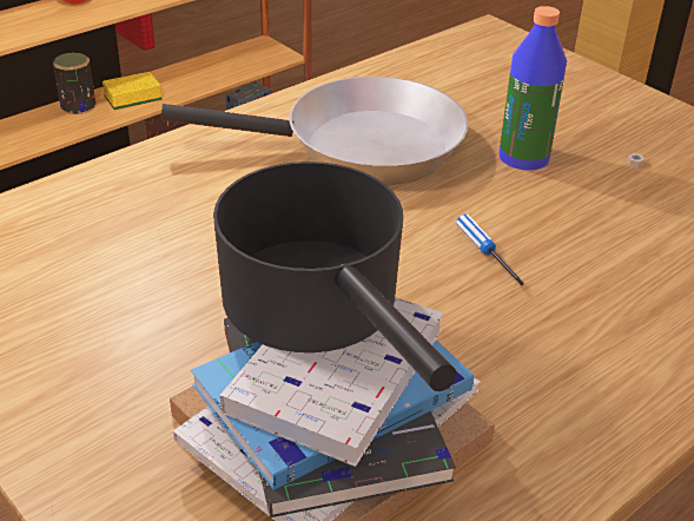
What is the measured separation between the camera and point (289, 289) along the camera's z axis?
2.711 feet

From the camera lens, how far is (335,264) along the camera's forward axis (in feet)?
3.173

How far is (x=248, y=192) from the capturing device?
36.72 inches

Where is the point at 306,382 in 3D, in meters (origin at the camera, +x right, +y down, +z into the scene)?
(-0.034, 0.105, 0.843)

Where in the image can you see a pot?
(317, 235)

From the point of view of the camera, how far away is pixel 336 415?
0.813 metres

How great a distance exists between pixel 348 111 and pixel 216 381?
2.076 feet

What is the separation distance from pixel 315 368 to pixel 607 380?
1.063 ft

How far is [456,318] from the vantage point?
106.3 centimetres

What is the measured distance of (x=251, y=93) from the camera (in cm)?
233.9

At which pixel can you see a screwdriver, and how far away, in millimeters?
(482, 241), 1148 millimeters

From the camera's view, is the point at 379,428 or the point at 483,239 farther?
the point at 483,239

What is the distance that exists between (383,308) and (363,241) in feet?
0.738

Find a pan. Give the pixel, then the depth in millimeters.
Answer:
[359, 125], 1379 millimeters

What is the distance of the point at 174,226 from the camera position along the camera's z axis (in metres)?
1.184

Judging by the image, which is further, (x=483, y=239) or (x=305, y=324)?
(x=483, y=239)

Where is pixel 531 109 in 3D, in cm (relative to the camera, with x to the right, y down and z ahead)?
(23.6, -19.3, 125.0)

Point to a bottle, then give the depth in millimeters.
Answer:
(534, 94), 1237 millimeters

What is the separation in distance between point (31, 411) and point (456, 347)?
16.90 inches

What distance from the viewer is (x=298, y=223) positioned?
98.3cm

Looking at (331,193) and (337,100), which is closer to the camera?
(331,193)
